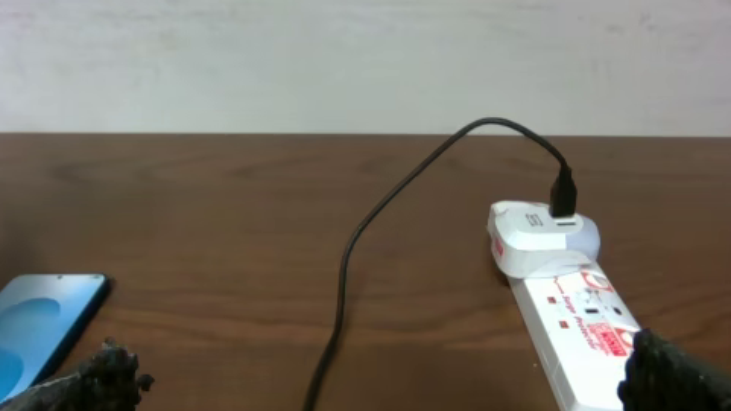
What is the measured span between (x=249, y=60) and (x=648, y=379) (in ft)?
1.816

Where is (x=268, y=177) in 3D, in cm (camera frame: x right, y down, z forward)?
(-10.2, -2.9, 51.8)

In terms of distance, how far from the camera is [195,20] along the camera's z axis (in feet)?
1.792

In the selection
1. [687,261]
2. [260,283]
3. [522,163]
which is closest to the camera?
[260,283]

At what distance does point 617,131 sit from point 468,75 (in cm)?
20.3

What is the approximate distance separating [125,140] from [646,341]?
0.619m

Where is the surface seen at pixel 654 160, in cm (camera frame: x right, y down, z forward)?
(32.5, -5.0, 55.2)

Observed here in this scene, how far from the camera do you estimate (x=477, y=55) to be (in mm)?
561

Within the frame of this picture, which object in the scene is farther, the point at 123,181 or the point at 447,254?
the point at 123,181

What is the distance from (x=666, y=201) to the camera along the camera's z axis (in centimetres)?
47.6

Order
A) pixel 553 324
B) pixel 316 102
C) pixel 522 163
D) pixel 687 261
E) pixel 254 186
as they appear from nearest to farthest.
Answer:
pixel 553 324 → pixel 687 261 → pixel 254 186 → pixel 522 163 → pixel 316 102

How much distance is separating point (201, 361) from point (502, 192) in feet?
1.051

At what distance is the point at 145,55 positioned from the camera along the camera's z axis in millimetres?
566

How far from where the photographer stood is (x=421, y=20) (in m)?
0.543

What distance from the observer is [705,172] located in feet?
1.727

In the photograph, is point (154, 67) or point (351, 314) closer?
point (351, 314)

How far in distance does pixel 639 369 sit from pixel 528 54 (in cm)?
53.2

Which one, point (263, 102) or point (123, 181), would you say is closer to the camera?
point (123, 181)

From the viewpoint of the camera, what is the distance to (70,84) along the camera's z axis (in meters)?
0.584

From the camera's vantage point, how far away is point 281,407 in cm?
27.9

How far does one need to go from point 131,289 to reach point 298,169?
8.67 inches

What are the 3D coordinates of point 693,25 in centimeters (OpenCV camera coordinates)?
(36.3, -19.9, 54.2)

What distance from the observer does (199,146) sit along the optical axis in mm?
582
